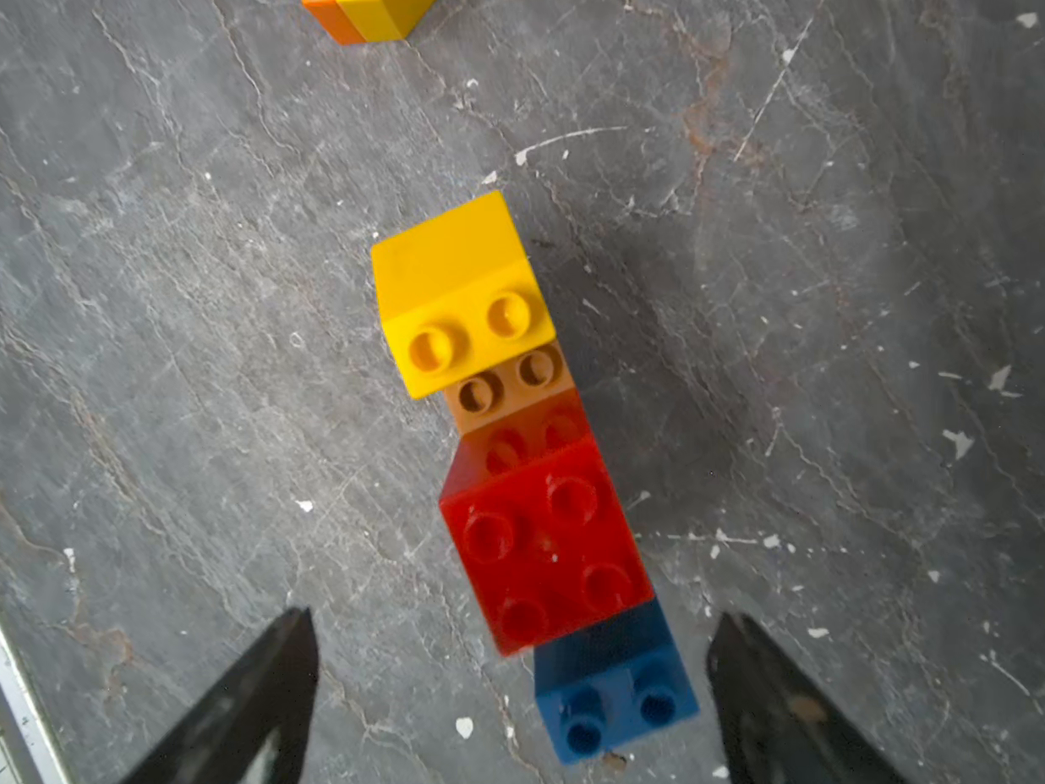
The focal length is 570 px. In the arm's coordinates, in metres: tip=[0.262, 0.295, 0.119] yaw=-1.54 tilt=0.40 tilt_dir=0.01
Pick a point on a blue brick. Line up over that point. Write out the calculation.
Blue brick: at (611, 677)
Going straight down, the gripper lands at: (525, 606)
Error right in the image ≈ 0.017 m
Error up in the image ≈ -0.018 m
Image right, in the arm's axes = (cos(yaw), sin(yaw)) = (cos(-1.54), sin(-1.54)) = (0.031, -1.000)
Image up, in the arm's axes = (-sin(yaw), cos(yaw)) = (1.000, 0.031)
Move = error right × image right + error up × image up = 0.017 × (0.031, -1.000) + (-0.018) × (1.000, 0.031) = (-0.017, -0.018) m
Goal = tip + move = (0.262, 0.295) + (-0.017, -0.018) = (0.245, 0.277) m
Distance to move = √((-0.017)² + (-0.018)²) = 0.025 m
Lined up before moving (within 0.02 m)? 0.025 ≥ 0.02, so no
